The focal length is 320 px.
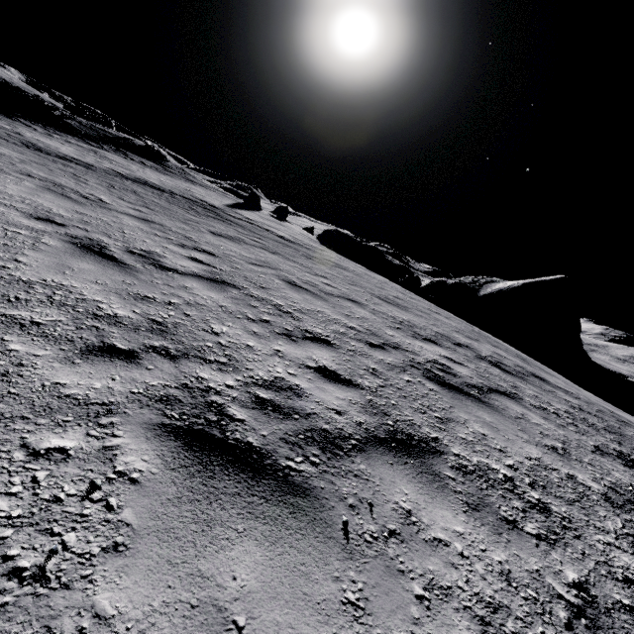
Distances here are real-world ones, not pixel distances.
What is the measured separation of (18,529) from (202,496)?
0.77m

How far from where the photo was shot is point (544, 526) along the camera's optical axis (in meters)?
2.73

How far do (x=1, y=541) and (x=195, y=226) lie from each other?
9973mm

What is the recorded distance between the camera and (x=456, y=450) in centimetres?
336

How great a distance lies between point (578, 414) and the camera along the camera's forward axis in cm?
692

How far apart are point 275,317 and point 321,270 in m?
6.68

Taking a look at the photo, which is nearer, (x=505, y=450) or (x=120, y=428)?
(x=120, y=428)

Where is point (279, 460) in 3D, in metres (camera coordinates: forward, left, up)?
(2.28, 0.27, -1.03)

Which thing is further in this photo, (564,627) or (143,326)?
(143,326)

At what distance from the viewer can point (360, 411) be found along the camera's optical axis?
3.35 metres

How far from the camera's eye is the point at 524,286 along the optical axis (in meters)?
22.7

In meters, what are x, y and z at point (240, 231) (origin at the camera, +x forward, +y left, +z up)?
(12.87, 3.12, 3.48)

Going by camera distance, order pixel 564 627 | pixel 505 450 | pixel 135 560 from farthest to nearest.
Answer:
pixel 505 450 > pixel 564 627 > pixel 135 560

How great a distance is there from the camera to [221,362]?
3.21 m

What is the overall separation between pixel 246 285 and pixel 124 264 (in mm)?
2060

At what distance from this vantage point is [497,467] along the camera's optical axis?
3.37 metres

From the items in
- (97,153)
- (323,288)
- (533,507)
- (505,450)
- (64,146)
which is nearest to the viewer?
(533,507)

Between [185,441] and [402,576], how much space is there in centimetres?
154

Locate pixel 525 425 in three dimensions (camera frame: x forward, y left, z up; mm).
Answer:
(4848, -3189, -1659)

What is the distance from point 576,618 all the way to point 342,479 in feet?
5.36

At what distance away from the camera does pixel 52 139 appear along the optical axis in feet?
59.8

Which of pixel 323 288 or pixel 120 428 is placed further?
pixel 323 288

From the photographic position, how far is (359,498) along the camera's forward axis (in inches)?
87.7
